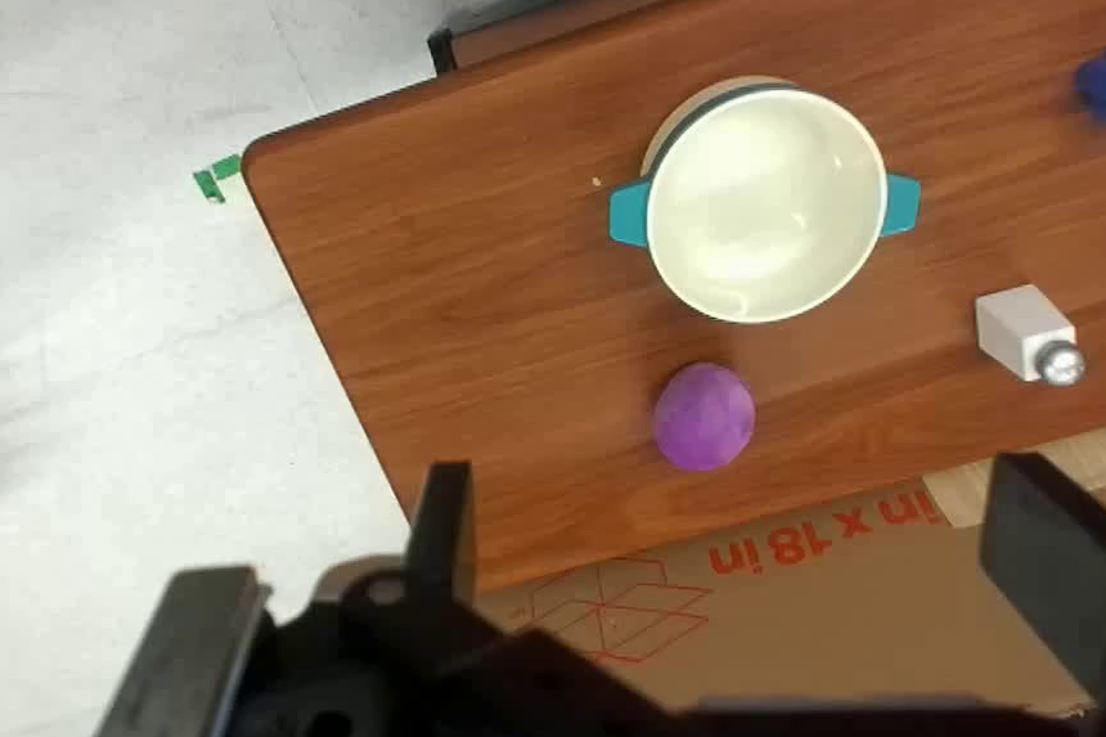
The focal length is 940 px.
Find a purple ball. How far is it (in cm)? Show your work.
Position in the image: (704, 405)
Edges: (704, 363), (704, 470)
Apparent size = 470 - 363 = 107 px
Actual size ~ 6.8 cm
Depth = focal length * actual size / apparent size = 940 * 6.8 / 107 = 59.7 cm
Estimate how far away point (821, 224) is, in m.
0.546
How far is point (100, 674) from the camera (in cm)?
169.1
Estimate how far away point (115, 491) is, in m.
1.498
